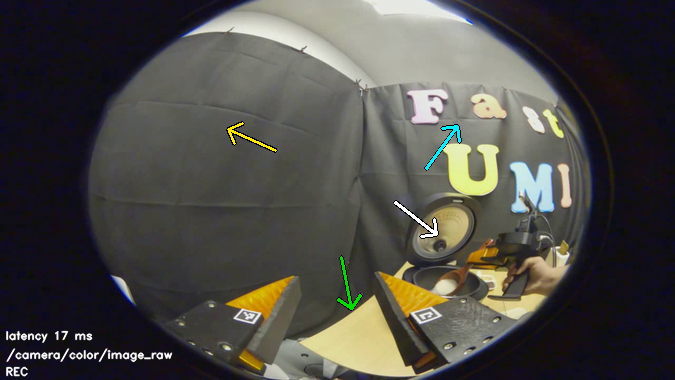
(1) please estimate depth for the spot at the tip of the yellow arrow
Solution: 50cm
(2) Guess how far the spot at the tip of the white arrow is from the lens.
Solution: 47cm
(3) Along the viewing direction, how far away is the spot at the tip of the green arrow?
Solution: 104cm
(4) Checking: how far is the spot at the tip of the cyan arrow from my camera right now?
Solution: 79cm
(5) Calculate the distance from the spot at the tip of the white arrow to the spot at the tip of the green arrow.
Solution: 108cm
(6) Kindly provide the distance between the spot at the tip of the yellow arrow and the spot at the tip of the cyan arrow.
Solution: 123cm
